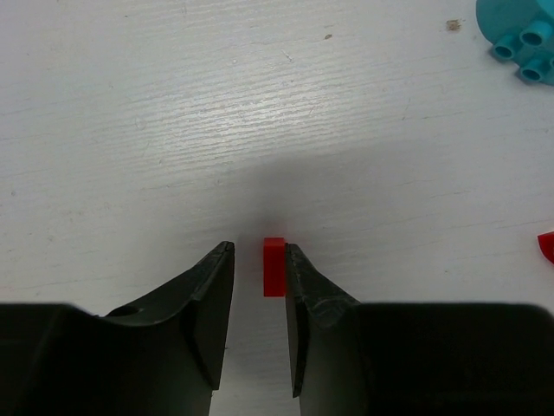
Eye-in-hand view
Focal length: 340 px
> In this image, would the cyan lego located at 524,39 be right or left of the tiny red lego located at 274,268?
Right.
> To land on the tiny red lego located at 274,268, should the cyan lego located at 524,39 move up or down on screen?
Down.
